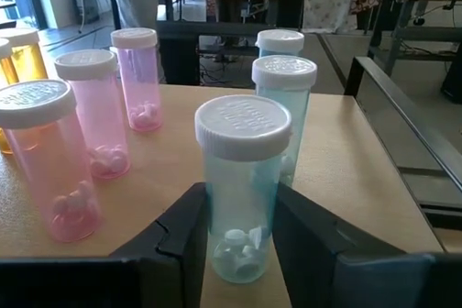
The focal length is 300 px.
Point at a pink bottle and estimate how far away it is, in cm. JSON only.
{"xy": [84, 66], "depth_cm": 12.5}
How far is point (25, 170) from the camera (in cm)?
10.8
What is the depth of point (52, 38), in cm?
417.0
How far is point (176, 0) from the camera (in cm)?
308.2
